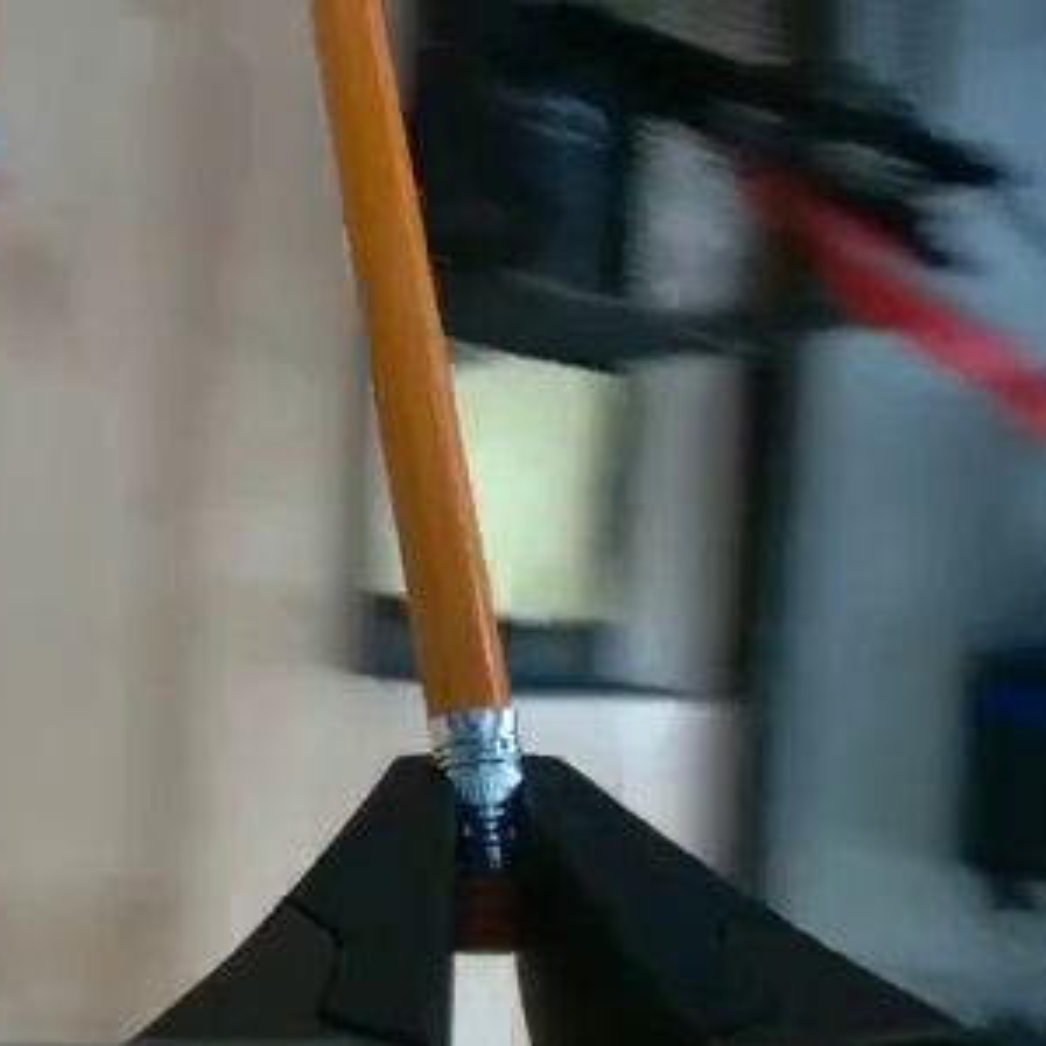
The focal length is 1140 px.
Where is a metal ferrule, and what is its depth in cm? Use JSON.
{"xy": [474, 736], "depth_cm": 10.0}
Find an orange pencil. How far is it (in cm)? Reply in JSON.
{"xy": [411, 362], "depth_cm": 10.8}
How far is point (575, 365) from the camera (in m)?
0.357
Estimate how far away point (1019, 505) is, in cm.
268.9
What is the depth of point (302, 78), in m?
0.288
